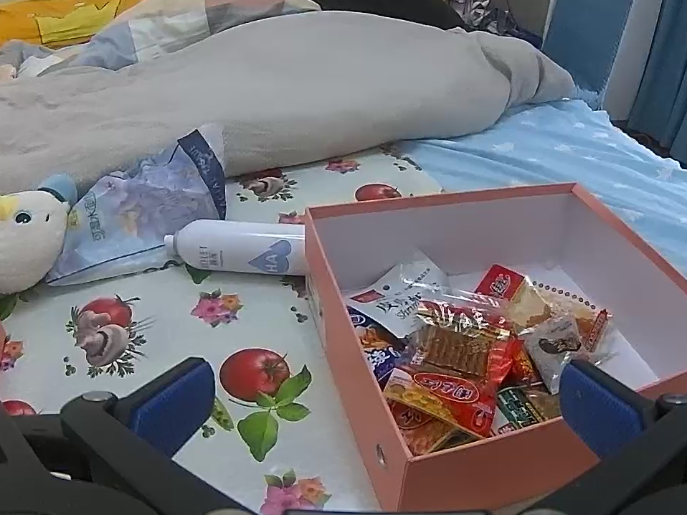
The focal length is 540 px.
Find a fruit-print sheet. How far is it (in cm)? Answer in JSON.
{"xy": [117, 319], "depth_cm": 52.6}
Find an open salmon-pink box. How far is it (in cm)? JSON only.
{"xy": [662, 273], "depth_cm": 50.6}
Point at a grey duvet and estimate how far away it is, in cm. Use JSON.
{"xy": [173, 105], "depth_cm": 78.8}
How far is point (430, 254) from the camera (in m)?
0.617
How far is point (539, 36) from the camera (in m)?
2.072
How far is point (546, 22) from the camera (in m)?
2.020
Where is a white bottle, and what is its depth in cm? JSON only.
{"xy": [238, 252], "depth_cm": 58.7}
